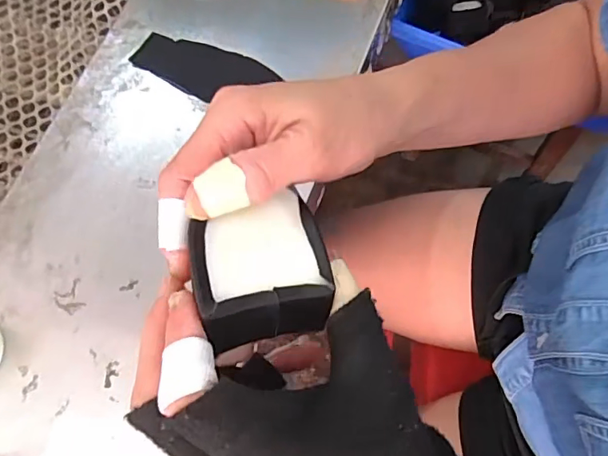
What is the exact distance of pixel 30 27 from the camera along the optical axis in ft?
1.63

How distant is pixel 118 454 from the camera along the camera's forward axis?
1.119 feet

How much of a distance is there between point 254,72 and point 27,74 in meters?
0.22

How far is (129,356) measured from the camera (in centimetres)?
36.2

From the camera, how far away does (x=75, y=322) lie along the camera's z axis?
14.77 inches

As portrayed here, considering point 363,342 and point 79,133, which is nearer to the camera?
point 363,342

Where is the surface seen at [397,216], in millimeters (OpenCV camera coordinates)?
(99, -13, 508)

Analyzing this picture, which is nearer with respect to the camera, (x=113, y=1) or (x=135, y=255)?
(x=135, y=255)

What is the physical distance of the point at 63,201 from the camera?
16.06 inches

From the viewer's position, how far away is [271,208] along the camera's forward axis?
0.694 ft

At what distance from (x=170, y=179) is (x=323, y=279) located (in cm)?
7.7

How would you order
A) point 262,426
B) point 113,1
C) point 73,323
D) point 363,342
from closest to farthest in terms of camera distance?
point 262,426 → point 363,342 → point 73,323 → point 113,1

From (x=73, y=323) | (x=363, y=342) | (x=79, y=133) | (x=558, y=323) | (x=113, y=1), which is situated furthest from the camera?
(x=113, y=1)

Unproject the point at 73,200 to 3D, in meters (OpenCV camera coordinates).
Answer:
(-0.181, -0.023, 0.407)

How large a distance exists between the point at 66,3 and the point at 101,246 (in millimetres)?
281

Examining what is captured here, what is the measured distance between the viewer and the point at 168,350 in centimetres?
17.7

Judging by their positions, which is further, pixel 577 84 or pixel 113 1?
pixel 113 1

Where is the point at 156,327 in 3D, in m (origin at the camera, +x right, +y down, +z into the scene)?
(-0.055, 0.038, 0.192)

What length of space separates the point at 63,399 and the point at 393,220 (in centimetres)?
32.5

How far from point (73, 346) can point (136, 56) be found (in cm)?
24.9

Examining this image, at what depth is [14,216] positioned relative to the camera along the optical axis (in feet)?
1.35

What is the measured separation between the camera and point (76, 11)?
0.50 metres

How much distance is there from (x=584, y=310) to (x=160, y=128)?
346 millimetres
